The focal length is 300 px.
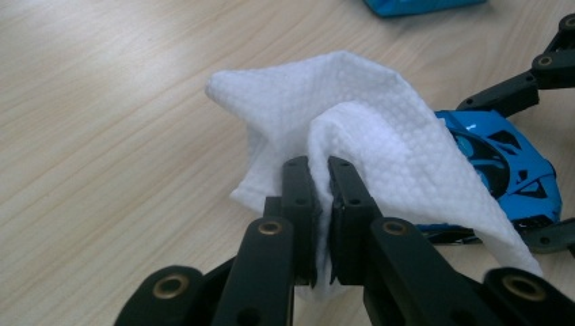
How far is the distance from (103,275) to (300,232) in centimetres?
10.6

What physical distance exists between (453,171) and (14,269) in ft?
0.612

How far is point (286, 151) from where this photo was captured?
0.113 meters

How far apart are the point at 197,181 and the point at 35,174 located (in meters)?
0.085

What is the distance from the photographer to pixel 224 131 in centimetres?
17.3

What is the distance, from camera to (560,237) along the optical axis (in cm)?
11.8

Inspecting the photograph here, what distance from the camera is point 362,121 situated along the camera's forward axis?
0.113 metres

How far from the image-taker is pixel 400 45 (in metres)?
0.218

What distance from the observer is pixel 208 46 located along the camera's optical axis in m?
0.209

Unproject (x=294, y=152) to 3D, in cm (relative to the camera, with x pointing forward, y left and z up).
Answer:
(11.5, -0.3, 0.4)

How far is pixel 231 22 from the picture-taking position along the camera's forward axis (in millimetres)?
224

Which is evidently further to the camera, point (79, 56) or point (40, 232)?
point (79, 56)

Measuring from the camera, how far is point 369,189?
0.104 meters

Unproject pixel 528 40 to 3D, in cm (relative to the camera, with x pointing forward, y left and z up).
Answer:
(22.8, -18.8, 9.6)

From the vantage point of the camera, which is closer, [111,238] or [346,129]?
[346,129]

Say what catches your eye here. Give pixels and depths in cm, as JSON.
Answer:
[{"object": "white wipe", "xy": [353, 116], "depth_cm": 11.3}]

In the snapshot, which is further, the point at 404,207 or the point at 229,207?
the point at 229,207

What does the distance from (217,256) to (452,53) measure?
0.214 meters
